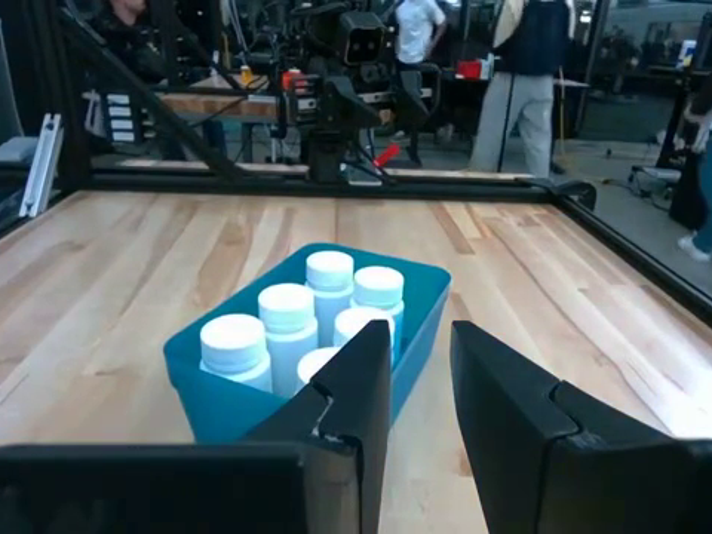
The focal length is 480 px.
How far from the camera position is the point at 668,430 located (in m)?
0.313

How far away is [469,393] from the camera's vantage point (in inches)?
3.61

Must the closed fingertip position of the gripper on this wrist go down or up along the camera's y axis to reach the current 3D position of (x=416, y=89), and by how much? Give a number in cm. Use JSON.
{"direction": "up", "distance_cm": 20.8}

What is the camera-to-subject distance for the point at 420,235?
2.035ft

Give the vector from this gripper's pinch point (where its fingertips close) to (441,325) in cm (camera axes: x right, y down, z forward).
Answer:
(5.9, 3.3, 31.6)

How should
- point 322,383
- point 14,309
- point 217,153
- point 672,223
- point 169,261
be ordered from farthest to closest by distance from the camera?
point 672,223, point 217,153, point 169,261, point 14,309, point 322,383

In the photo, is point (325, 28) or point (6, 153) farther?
point (6, 153)

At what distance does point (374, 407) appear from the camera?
0.070 metres

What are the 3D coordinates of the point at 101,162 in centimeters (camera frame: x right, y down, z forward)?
(-39.8, -16.4, 78.0)

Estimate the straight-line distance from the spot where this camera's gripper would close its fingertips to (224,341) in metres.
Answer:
0.184

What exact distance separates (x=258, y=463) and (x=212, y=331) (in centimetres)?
25.2

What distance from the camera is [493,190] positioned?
771 mm

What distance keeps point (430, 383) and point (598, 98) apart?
458.3 centimetres

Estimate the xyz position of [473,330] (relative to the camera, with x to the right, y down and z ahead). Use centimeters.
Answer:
(2.5, 1.3, 9.9)

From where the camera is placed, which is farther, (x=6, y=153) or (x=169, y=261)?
(x=6, y=153)

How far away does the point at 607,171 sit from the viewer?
462.1 centimetres

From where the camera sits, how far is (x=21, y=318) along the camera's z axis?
414mm

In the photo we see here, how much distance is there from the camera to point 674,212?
347.6 cm

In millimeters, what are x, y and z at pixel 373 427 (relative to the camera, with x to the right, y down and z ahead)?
(2, 22, 67)

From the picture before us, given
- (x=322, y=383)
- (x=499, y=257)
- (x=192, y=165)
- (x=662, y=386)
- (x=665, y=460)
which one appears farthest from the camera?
(x=192, y=165)

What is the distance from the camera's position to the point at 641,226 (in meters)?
3.309

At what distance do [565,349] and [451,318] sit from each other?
0.331ft

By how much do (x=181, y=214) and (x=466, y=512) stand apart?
52.9 centimetres

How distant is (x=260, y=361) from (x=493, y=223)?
48.2cm

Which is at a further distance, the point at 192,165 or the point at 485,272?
the point at 192,165

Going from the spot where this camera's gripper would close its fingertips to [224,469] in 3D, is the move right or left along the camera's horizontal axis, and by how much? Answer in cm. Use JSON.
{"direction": "left", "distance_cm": 2.6}

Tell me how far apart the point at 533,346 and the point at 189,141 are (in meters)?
0.547
